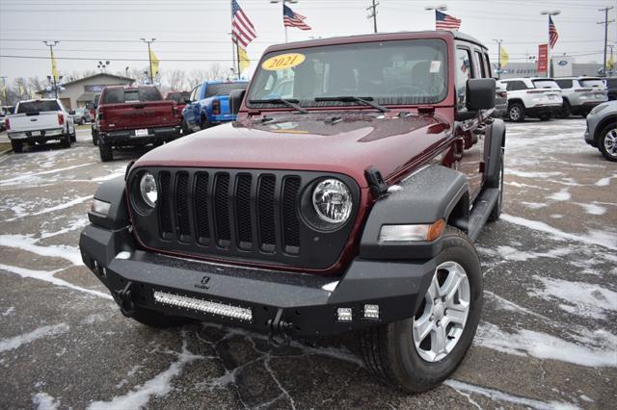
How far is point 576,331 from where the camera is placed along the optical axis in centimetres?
335

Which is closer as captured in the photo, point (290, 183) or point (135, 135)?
point (290, 183)

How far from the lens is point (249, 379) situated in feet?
9.67

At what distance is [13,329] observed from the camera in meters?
3.69

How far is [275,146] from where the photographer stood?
2.75 meters

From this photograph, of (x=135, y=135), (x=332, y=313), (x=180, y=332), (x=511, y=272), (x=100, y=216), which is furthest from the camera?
(x=135, y=135)

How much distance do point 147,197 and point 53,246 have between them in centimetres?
336

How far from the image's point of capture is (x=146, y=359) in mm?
3223

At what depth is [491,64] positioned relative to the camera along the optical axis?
5621 mm

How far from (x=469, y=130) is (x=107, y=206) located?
8.91ft

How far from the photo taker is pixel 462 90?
151 inches

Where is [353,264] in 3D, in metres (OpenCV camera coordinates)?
(0.20, 0.27, 2.32)

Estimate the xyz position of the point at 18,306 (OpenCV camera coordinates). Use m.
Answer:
(-2.33, 0.82, 4.10)

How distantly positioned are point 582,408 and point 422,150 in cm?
158

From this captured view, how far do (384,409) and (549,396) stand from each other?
2.90 ft

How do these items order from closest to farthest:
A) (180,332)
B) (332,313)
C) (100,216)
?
1. (332,313)
2. (100,216)
3. (180,332)

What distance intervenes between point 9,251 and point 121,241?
3442 millimetres

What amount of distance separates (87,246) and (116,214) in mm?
261

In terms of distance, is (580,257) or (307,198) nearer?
(307,198)

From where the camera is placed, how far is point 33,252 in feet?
18.1

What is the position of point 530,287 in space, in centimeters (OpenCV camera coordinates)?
(179, 66, 411)

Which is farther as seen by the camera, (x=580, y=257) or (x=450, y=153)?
(x=580, y=257)

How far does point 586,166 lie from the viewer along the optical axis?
385 inches
